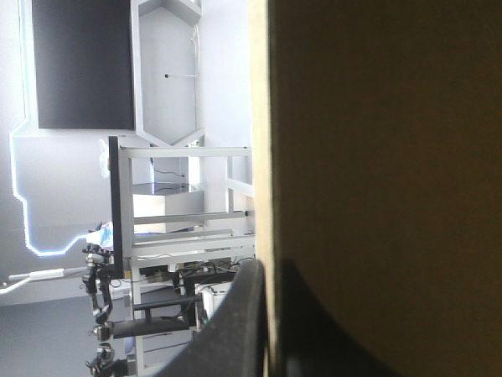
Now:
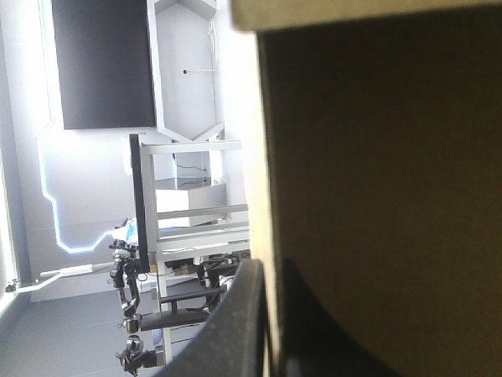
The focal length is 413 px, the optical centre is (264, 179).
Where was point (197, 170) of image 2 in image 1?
[175, 175]
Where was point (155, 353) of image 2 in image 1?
[127, 362]
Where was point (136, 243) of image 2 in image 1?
[110, 248]
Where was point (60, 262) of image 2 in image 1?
[29, 265]
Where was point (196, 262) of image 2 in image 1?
[171, 269]
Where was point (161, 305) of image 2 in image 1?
[134, 312]
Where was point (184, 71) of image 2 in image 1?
[166, 76]
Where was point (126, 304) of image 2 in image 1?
[99, 310]
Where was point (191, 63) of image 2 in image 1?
[173, 68]
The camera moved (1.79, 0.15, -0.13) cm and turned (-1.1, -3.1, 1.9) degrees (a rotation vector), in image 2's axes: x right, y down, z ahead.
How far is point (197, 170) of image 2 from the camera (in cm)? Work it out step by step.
Same point in image 1: (175, 175)
Lens distortion: small
Without the rotation = (175, 175) rotated by (1.1, 3.1, -1.9) degrees = (198, 170)
Shift in x = 198 - 197 = 1 px, too small to triangulate
Estimated depth ~ 611.9 cm
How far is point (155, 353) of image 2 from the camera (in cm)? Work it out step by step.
Same point in image 1: (127, 362)
Lens distortion: small
Without the rotation = (127, 362) rotated by (1.1, 3.1, -1.9) degrees = (158, 354)
Shift in x = 158 - 155 = 3 px, too small to triangulate
Estimated depth ~ 330.6 cm
